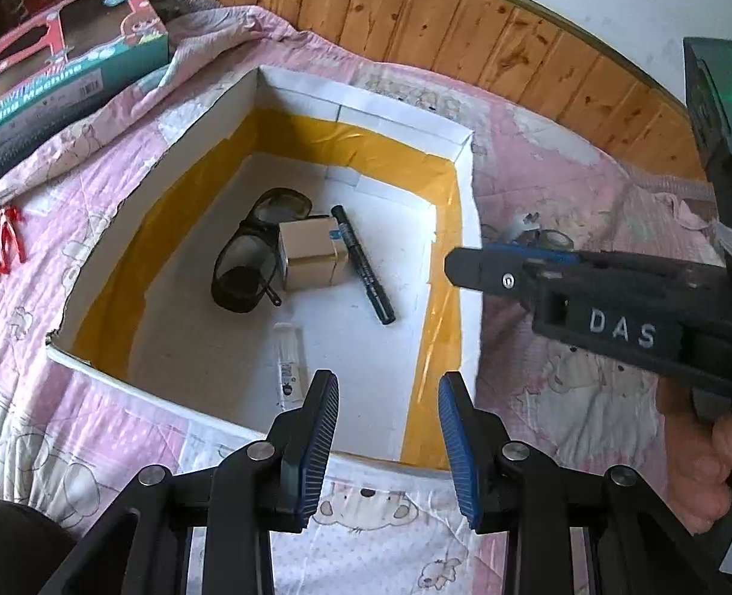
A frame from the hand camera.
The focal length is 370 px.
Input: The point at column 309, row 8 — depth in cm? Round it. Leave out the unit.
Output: 53
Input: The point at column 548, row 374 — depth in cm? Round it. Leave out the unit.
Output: 35
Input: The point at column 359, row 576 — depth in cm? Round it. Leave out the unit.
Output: 22
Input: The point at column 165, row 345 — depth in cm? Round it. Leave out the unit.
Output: 26
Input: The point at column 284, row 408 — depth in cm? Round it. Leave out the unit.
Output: 27
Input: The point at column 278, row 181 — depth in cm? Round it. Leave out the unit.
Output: 38
